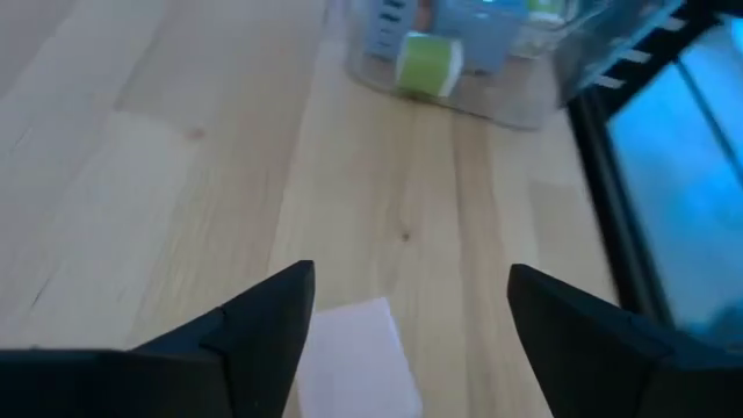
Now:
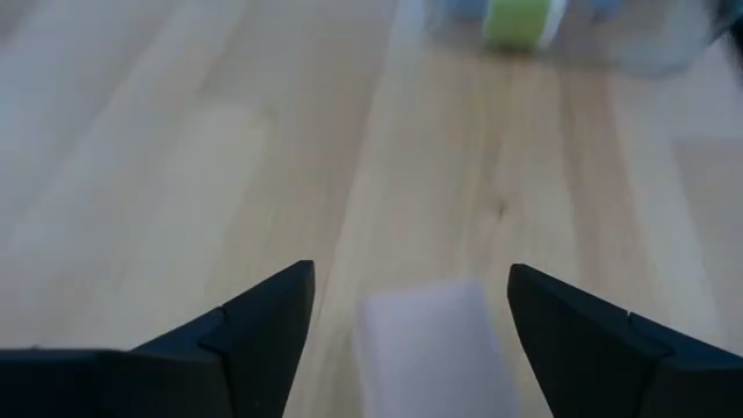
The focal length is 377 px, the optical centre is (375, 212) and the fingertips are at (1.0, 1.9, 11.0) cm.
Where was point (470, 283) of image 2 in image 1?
[381, 302]
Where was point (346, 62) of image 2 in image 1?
[272, 87]
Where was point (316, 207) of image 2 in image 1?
[248, 227]
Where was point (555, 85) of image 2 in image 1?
[449, 131]
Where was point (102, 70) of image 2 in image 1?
out of view
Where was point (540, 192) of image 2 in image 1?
[435, 224]
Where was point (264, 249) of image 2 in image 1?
[199, 264]
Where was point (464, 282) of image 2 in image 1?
[379, 304]
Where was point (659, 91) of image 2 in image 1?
[523, 145]
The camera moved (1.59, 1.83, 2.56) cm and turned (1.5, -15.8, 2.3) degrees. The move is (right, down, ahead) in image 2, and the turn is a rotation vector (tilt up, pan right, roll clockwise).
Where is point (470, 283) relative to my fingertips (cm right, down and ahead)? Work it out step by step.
Same point in image 1: (381, 302)
Lens distortion: small
Without the rotation = (381, 302) rotated by (-1.5, 15.8, -2.3) degrees = (493, 314)
Disparity in y = 314 - 283 = 31 px
Pixels from centre = 314 - 212 = 102 px
Depth = (focal length * move down - pixels from centre * move ahead) / disparity = (377 * 1.83 - 102 * 2.56) / 31 = (689.91 - 261.12) / 31 = 428.79 / 31 = 13.8 cm
Right of the camera = (x - centre x) * depth / focal length = (470 - 375) * 13.8 / 377 = 3.5 cm
Down from the camera = (y - centre y) * depth / focal length = (283 - 212) * 13.8 / 377 = 2.6 cm
From the fingertips = (right, down, depth) - fingertips = (3.5, 2.6, 13.8) - (1.0, 1.9, 11.0) = (2.5, 0.7, 2.8) cm
Between the fingers? no
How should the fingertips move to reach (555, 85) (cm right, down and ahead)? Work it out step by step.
Same point in image 1: (449, 131)
Lens distortion: small
Without the rotation = (449, 131) rotated by (-1.5, 15.8, -2.3) degrees = (562, 128)
Disparity in y = 128 - 85 = 43 px
Pixels from centre = 128 - 212 = -84 px
Depth = (focal length * move down - pixels from centre * move ahead) / disparity = (377 * 1.83 - (-84) * 2.56) / 43 = (689.91 - (-215.04)) / 43 = 904.95 / 43 = 21.0 cm
Right of the camera ≈ 10.2 cm
Down from the camera ≈ -7.2 cm
From the fingertips = (right, down, depth) - fingertips = (10.2, -7.2, 21.0) - (1.0, 1.9, 11.0) = (9.2, -9.1, 10.0) cm
Between the fingers? no
